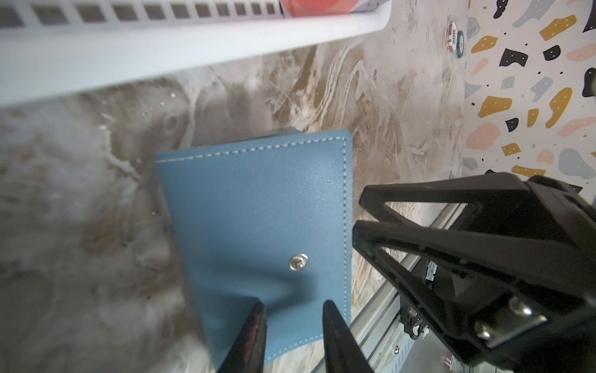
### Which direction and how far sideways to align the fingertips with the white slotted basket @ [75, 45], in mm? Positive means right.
-39

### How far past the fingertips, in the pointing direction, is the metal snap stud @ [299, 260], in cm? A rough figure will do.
1

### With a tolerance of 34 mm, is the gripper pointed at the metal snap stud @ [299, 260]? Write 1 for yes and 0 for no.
1

